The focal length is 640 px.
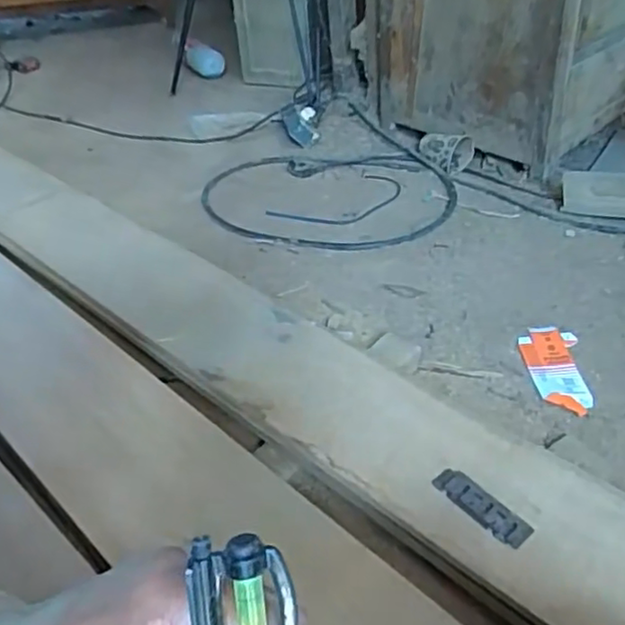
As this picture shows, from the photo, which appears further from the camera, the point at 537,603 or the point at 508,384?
the point at 508,384

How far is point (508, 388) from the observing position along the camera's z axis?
0.764 meters

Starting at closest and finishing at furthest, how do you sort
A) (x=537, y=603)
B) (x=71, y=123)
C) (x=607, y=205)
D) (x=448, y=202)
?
(x=537, y=603), (x=607, y=205), (x=448, y=202), (x=71, y=123)

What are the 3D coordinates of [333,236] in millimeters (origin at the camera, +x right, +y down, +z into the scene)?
(35, -127, 1051)

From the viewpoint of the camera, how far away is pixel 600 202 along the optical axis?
3.309 ft

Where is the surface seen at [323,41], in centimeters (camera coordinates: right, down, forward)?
(2.5, -62.0, 142.4)

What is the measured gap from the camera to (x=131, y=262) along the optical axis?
91.9 cm

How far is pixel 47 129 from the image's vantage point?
1.472 meters

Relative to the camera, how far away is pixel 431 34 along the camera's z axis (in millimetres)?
1135

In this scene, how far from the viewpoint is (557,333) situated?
2.701ft

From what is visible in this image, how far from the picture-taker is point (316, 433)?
0.657m

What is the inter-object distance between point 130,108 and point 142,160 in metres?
0.298

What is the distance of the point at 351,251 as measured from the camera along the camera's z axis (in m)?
1.014

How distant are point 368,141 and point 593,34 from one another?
477 mm

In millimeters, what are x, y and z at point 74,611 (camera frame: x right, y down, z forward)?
(-84, 105, 245)

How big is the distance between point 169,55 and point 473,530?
170.2cm

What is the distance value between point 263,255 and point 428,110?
47.3 cm

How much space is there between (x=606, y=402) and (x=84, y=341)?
2.012ft

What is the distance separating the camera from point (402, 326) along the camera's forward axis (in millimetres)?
866

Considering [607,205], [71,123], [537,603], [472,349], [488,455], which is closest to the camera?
[537,603]

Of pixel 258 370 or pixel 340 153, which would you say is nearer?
pixel 258 370

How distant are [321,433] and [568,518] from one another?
0.240m

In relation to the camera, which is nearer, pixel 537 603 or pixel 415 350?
pixel 537 603
